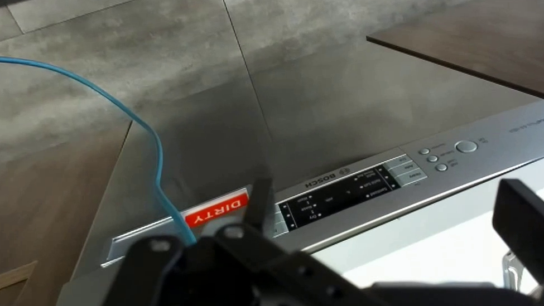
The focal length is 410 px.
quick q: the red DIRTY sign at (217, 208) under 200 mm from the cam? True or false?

false

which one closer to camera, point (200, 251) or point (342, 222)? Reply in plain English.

That would be point (200, 251).

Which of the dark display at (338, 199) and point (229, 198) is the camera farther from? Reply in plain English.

Probably point (229, 198).

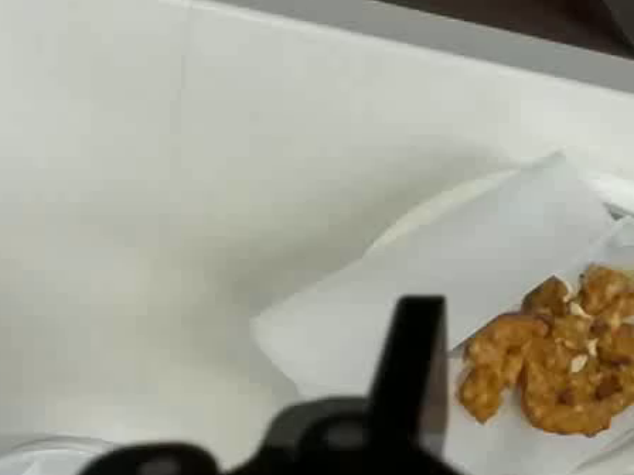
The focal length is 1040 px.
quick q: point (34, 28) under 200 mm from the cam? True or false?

false

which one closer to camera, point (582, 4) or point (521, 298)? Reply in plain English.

That would be point (521, 298).

